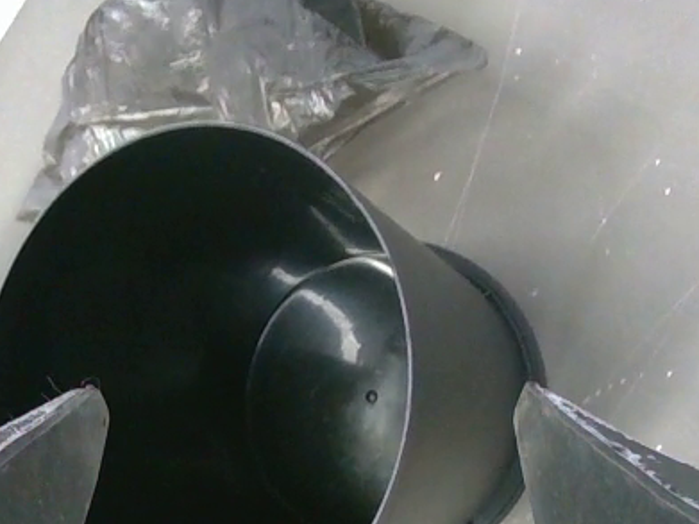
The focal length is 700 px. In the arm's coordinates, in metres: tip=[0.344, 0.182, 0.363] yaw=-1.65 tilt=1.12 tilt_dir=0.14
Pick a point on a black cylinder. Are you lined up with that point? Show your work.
Black cylinder: pixel (310, 374)
Going straight down, the gripper lands at: (438, 423)
Offset right in the picture ~ -0.152 m
Offset up in the picture ~ 0.045 m
Picture right, in the arm's axes = (cos(yaw), sin(yaw)) = (cos(-1.65), sin(-1.65)) = (-0.079, -0.997)
Picture up, in the arm's axes = (-sin(yaw), cos(yaw)) = (0.997, -0.079)
Move = offset right * picture right + offset up * picture up = -0.152 * (-0.079, -0.997) + 0.045 * (0.997, -0.079) = (0.057, 0.148) m
New position = tip + move = (0.344, 0.182) + (0.057, 0.148) = (0.401, 0.330) m
Length of the move = sqrt(0.057**2 + 0.148**2) = 0.159 m
Lined up (within 0.02 m)? 0.159 >= 0.02, so no
